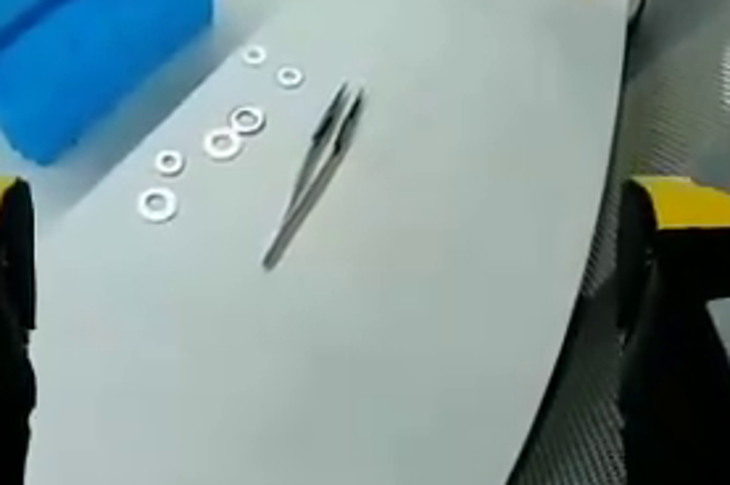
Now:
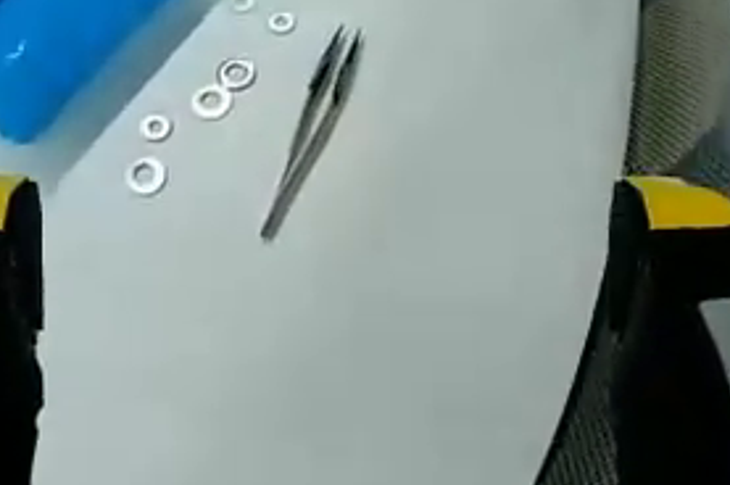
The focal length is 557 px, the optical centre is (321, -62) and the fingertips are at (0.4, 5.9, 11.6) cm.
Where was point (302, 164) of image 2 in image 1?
[303, 205]
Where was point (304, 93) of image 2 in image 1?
[308, 142]
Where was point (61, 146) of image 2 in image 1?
[79, 171]
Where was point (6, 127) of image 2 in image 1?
[28, 150]
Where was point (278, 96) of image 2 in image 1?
[284, 143]
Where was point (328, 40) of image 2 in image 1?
[332, 96]
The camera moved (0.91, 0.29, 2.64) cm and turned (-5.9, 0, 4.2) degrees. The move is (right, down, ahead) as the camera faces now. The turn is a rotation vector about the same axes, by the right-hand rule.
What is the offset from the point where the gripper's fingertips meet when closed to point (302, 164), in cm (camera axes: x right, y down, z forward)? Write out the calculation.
In image 1: (303, 205)
Lens distortion: too large to triangulate
Depth by eye: about 23.7 cm
Right of the camera: about -0.9 cm
Down from the camera: about 10.2 cm
Offset = (right, down, depth) - fingertips = (-0.9, 10.2, 23.7) - (0.4, 5.9, 11.6) = (-1.3, 4.3, 12.1) cm
If I closed now, would that point be between the fingertips? no
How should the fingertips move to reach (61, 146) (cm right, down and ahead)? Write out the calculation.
In image 1: (79, 171)
Lens distortion: too large to triangulate
Depth by eye: about 23.7 cm
Right of the camera: about -12.7 cm
Down from the camera: about 10.1 cm
Offset = (right, down, depth) - fingertips = (-12.7, 10.1, 23.7) - (0.4, 5.9, 11.6) = (-13.1, 4.2, 12.1) cm
If I closed now, would that point be between the fingertips? no
